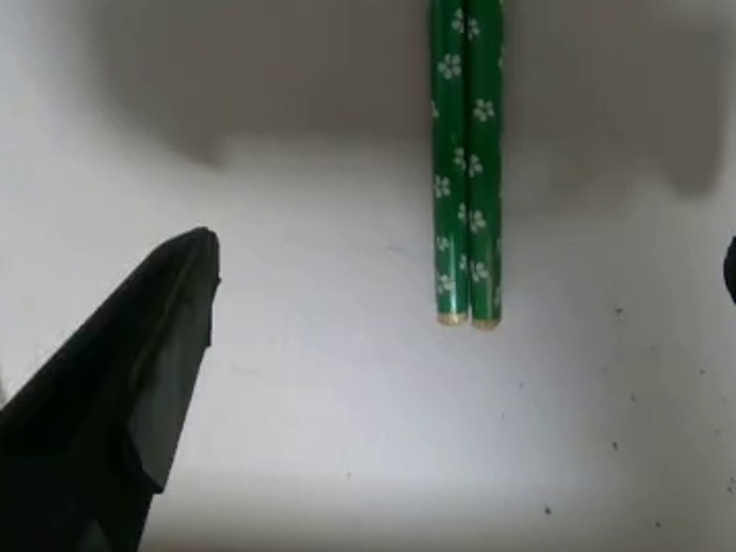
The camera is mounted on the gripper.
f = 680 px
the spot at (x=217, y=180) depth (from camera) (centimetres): 14.7
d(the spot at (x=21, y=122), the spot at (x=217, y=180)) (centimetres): 4.1
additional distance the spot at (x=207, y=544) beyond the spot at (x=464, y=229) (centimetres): 6.1
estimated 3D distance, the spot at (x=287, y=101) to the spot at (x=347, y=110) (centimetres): 1.2
